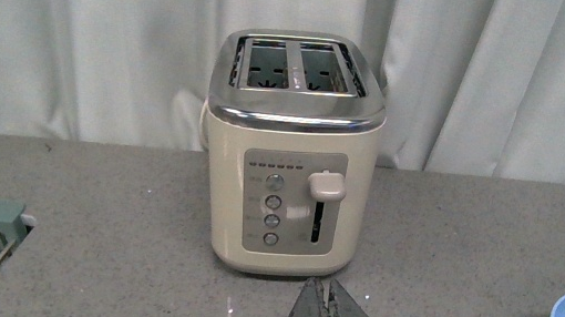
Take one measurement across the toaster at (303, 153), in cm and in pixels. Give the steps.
True size ≈ 13.9 cm
Edge pixels: (209, 147), (374, 159)
Size in the image = √((374 - 209)² + (159 - 147)²) = 165 px
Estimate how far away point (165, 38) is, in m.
0.570
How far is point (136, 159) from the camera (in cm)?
63.9
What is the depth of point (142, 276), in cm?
44.5
